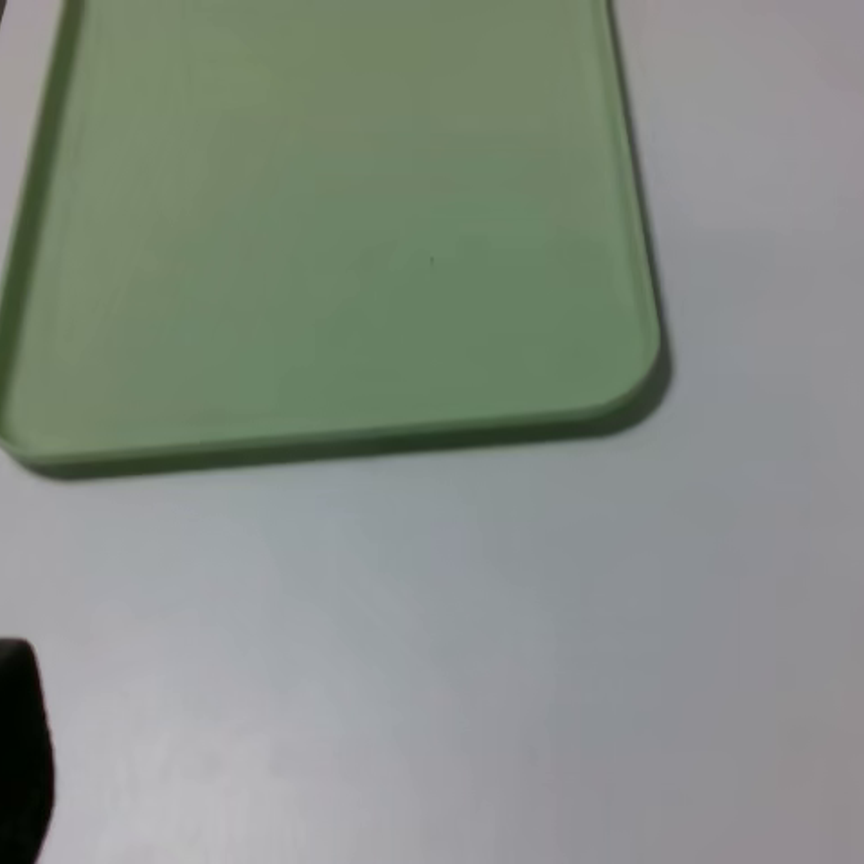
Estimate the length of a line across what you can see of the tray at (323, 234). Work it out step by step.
Real span ≈ 26.3 cm
Edge pixels: (13, 238), (648, 238)
Span in pixels = 648 - 13 = 635 px
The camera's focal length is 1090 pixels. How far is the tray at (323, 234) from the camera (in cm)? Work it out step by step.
Depth = focal length · real span / span in pixels = 1090 · 26.3 / 635 = 45.1 cm
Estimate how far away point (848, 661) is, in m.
0.347
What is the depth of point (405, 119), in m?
0.483
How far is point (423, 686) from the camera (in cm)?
35.6
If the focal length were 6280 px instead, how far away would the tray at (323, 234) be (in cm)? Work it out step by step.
Depth = focal length · real span / span in pixels = 6280 · 26.3 / 635 = 260.1 cm
